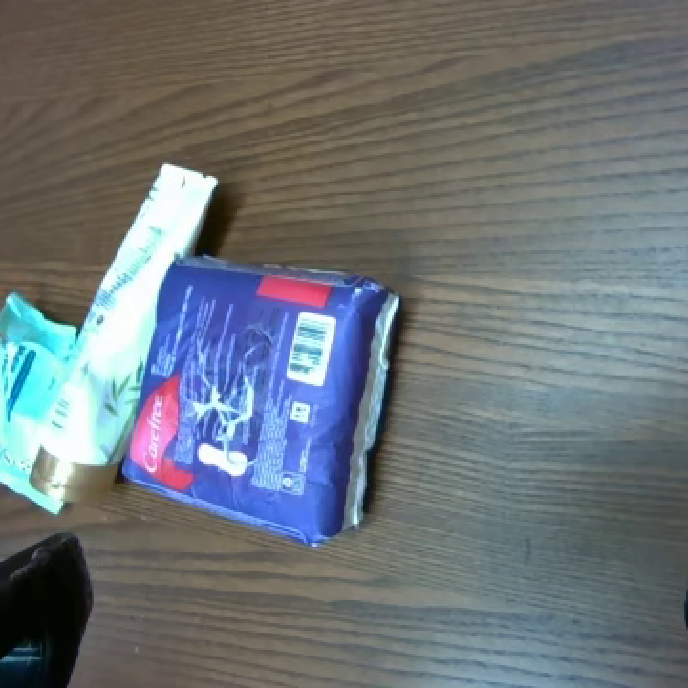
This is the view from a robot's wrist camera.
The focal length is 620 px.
Suppose a toss meant for the teal packet @ x=31, y=344 hit the purple pack instead. Did it go wide to the left or right of the target, as seen by the camera?
right
From the camera's view, would pushing the purple pack on its right side make it slide toward the teal packet @ x=31, y=344?
yes
